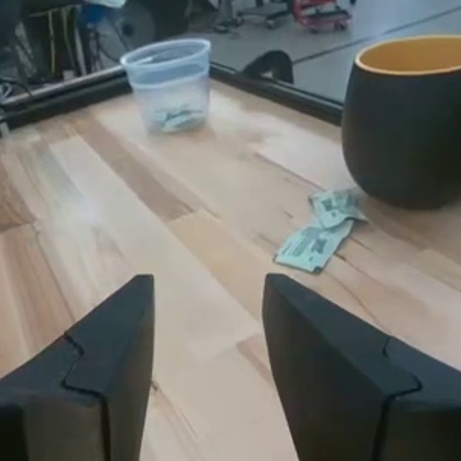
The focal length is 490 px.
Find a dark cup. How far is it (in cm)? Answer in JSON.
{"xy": [423, 108], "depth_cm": 31.1}
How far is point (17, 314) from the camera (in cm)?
34.8
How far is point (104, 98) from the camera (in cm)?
75.2
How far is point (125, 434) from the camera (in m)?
0.072
